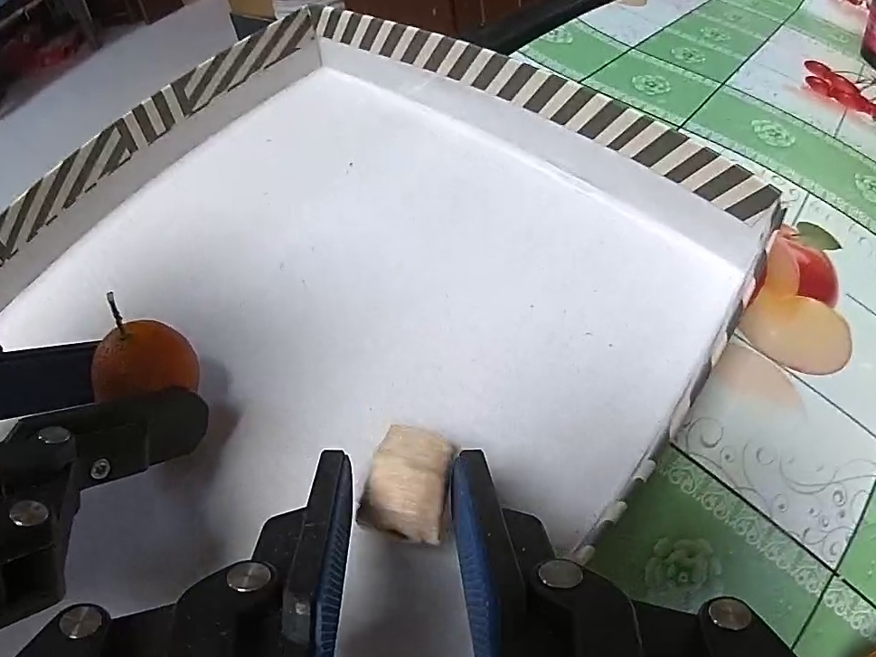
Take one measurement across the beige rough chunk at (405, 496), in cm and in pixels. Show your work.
Physical span ≈ 2.6 cm
Endpoints: (400, 538), (415, 426)
Span in the image = √((415 - 400)² + (538 - 426)²) = 113 px
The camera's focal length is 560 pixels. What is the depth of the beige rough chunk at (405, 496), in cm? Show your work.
Distance = focal length · physical span / span in the image = 560 · 2.6 / 113 = 12.9 cm
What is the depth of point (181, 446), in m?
0.139
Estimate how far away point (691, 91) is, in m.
0.240
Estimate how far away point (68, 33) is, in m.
2.910
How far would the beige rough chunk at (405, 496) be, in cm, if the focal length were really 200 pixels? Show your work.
Distance = focal length · physical span / span in the image = 200 · 2.6 / 113 = 4.6 cm
